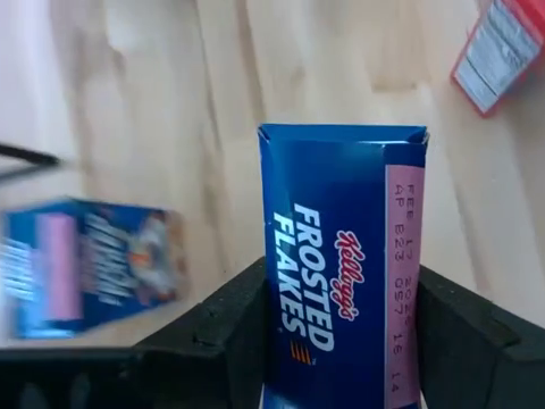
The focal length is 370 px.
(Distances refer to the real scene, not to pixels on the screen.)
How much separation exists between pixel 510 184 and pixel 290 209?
24.2cm

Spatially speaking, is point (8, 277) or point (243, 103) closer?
point (8, 277)

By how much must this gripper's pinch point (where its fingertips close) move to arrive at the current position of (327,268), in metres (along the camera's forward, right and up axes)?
(-0.028, -0.007, 0.006)

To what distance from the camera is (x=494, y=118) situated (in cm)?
26.1

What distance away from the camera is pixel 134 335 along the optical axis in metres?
0.319

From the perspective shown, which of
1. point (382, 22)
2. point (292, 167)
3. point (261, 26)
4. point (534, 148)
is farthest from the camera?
point (261, 26)

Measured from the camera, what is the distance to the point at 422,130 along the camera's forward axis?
82mm

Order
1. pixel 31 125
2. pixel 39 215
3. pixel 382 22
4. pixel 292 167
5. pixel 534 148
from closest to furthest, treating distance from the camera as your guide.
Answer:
pixel 292 167
pixel 39 215
pixel 534 148
pixel 382 22
pixel 31 125

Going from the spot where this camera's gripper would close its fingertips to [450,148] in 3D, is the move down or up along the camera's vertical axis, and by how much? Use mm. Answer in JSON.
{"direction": "up", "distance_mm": 63}

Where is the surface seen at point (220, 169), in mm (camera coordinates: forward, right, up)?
(311, -42, 29)

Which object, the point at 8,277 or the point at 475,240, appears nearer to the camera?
the point at 8,277

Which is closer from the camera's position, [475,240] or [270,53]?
[475,240]

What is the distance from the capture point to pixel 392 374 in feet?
0.259

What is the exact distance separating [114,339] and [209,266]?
0.351ft

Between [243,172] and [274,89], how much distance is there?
0.073 metres

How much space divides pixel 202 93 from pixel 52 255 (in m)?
0.181

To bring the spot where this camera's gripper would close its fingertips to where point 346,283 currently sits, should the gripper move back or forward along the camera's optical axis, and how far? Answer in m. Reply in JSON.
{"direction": "back", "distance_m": 0.029}

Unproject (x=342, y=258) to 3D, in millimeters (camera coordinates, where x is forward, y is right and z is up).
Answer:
(79, 15, -12)

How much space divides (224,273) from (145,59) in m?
0.202

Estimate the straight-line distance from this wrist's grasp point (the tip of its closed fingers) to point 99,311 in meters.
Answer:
0.157

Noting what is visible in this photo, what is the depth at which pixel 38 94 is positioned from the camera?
1.189 ft

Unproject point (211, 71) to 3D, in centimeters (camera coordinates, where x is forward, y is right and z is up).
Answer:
(32.1, -5.1, 11.4)

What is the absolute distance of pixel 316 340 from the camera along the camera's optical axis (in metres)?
0.082

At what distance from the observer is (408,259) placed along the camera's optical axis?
0.079 metres

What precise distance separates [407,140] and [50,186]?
35.7 cm

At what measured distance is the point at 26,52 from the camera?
1.212 feet

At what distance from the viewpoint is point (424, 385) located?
0.270 ft
